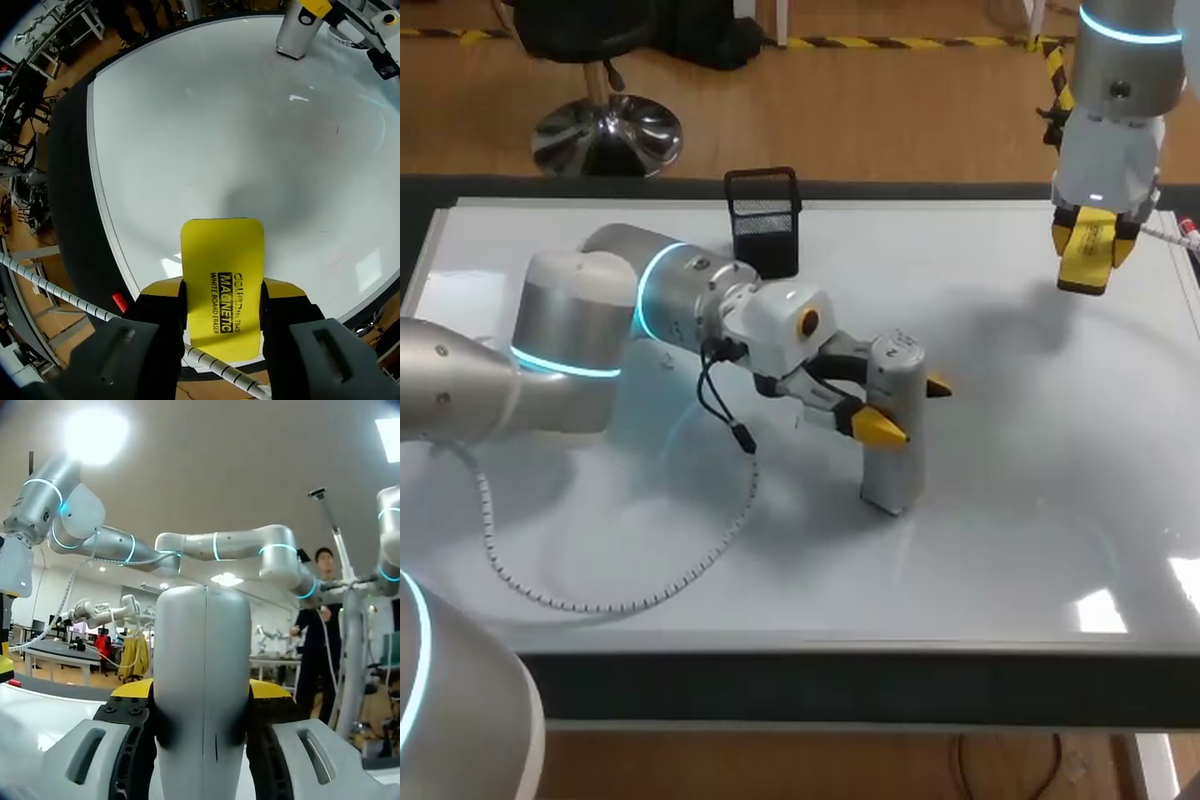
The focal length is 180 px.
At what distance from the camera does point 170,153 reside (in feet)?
0.68

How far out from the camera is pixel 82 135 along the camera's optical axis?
24.2 centimetres

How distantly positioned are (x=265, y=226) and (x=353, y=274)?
0.15 meters

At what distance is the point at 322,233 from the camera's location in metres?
0.17

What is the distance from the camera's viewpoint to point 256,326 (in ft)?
0.28

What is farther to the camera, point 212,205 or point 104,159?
point 104,159

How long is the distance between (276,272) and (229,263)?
11.4 centimetres

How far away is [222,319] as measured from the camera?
89mm

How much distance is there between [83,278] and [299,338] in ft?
1.03

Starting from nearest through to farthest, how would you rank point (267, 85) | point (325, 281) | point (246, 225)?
point (246, 225)
point (325, 281)
point (267, 85)

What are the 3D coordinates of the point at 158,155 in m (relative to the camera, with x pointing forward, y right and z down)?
(0.209, -0.053, -0.055)

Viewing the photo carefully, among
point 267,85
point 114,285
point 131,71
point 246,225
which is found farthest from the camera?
point 131,71

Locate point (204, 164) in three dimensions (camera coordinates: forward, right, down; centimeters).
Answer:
(19.7, 0.4, -4.0)

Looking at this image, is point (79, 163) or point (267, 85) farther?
point (79, 163)

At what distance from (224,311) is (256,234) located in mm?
51

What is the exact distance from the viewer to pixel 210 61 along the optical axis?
0.21 m

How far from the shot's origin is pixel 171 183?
0.20 metres

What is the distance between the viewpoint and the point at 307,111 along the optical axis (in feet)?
0.58

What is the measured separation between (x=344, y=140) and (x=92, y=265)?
1.344ft

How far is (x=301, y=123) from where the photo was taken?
17.9 centimetres

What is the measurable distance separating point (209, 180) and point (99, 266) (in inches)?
8.09

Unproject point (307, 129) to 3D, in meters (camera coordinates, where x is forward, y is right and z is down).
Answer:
(0.177, 0.130, -0.090)

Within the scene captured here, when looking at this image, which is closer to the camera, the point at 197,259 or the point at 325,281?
the point at 197,259
